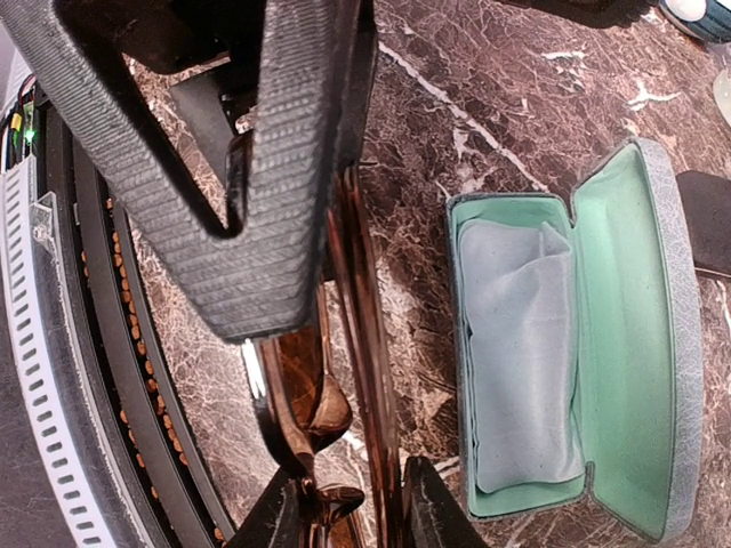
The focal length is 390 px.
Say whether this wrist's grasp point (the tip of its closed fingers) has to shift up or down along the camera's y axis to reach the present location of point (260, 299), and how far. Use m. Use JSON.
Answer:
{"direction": "up", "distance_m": 0.048}

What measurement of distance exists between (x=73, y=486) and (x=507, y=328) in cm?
27.6

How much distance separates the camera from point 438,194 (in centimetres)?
20.6

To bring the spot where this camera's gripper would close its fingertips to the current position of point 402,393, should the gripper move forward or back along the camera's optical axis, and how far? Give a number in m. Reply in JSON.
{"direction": "forward", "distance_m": 0.093}

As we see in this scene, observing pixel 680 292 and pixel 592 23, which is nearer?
pixel 592 23

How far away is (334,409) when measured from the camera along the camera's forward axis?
0.09 metres

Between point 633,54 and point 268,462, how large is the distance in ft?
1.25

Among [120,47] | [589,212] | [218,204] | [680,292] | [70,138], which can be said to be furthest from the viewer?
[70,138]

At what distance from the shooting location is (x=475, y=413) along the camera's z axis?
0.557ft

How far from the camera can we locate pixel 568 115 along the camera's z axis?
213mm

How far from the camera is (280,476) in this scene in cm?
7.9

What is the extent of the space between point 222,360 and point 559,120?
0.806 feet

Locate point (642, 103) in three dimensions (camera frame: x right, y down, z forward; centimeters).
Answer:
(20.9, -12.5, 21.3)

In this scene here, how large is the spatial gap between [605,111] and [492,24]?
10.1 cm

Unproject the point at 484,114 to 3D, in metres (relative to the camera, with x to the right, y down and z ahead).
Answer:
(0.079, -0.097, 0.215)

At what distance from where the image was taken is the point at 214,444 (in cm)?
18.6

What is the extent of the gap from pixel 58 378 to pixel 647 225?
0.33 meters

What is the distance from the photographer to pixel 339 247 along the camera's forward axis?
79mm

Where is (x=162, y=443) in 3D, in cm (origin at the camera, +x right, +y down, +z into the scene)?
(-10.7, 9.4, 18.7)

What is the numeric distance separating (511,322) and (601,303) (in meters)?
0.05

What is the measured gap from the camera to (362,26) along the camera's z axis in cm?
9.4

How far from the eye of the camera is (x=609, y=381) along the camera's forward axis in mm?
152

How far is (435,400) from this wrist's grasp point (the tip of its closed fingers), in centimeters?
10.0

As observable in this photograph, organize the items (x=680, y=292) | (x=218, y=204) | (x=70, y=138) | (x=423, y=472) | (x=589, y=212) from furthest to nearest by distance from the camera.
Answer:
(x=70, y=138), (x=218, y=204), (x=589, y=212), (x=680, y=292), (x=423, y=472)

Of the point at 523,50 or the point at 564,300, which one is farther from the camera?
the point at 523,50

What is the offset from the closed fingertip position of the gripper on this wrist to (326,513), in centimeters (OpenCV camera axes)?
(-0.7, 0.3, -1.4)

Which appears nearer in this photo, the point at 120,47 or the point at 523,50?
the point at 120,47
